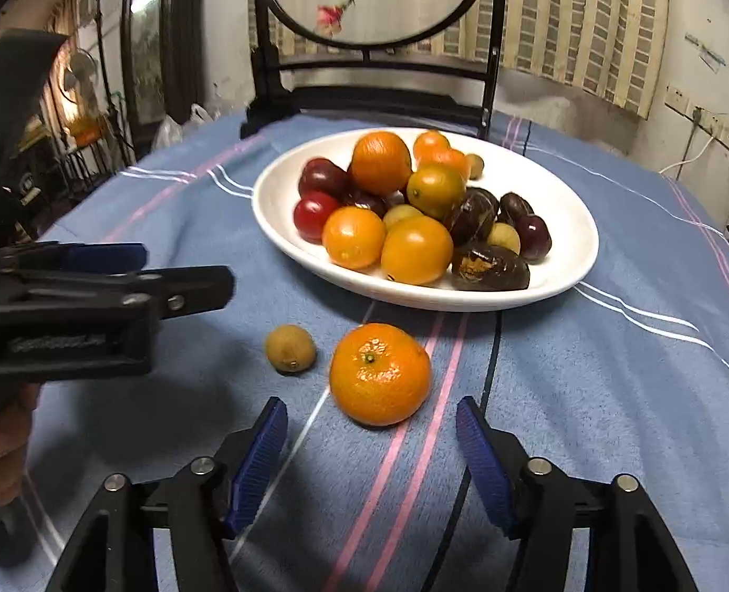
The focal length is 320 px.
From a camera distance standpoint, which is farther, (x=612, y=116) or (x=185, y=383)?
(x=612, y=116)

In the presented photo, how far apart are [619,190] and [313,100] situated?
45.8 cm

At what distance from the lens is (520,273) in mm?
146

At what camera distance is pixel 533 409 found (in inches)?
5.10

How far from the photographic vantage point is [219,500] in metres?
0.063

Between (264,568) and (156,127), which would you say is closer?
(264,568)

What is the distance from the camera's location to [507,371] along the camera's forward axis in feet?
0.477

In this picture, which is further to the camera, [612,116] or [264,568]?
[612,116]

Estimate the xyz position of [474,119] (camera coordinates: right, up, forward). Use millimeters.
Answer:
(140, 233, 361)

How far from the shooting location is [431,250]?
158 mm

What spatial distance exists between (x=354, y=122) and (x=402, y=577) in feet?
1.622

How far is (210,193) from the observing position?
279 millimetres

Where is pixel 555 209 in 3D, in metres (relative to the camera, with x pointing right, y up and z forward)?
(0.156, 0.074, 0.227)

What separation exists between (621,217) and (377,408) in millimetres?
349

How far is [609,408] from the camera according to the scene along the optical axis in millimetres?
125

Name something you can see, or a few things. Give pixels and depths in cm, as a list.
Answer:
- white plate (576, 236): 19.3 cm
- worktop (607, 383): 13.6 cm
- loose mandarin (380, 373): 11.8 cm
- small brown longan (291, 349): 14.0 cm

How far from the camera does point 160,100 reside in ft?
3.698

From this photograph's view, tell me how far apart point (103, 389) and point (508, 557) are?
0.718 ft
